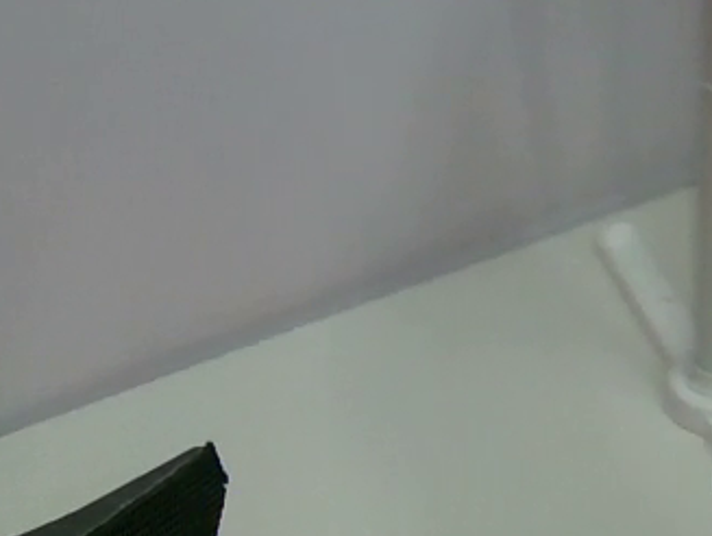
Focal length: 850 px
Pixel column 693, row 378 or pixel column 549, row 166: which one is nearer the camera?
Pixel column 693, row 378

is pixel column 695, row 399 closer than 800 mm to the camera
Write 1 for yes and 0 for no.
1

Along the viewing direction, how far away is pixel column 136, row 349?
799 mm

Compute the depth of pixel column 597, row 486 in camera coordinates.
546 mm

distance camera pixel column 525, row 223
758 mm

